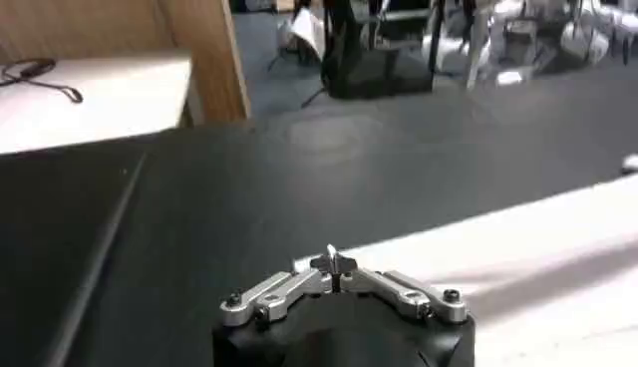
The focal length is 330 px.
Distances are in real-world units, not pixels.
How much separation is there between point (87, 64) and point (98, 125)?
1.631 ft

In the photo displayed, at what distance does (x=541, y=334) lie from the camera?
240mm

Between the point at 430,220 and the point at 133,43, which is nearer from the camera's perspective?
the point at 430,220

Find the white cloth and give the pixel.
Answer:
(518, 249)

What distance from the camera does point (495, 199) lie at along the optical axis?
387 millimetres

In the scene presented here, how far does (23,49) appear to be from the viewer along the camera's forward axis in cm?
106.7

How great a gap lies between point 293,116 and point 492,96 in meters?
0.369

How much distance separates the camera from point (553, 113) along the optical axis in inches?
21.22

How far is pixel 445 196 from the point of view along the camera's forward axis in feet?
1.302

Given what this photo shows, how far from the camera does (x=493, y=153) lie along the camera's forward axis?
46.2cm

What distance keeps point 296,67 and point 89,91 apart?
273.0 cm

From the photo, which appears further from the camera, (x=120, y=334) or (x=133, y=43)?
(x=133, y=43)

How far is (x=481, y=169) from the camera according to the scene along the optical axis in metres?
0.435

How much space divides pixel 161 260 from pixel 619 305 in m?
0.402

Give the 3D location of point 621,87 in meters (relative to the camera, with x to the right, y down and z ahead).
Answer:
(0.555, -0.175, 0.597)

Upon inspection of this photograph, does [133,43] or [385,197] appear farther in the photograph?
[133,43]

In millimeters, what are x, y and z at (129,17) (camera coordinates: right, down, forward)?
(-658, -582, 1144)

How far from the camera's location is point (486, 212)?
372mm
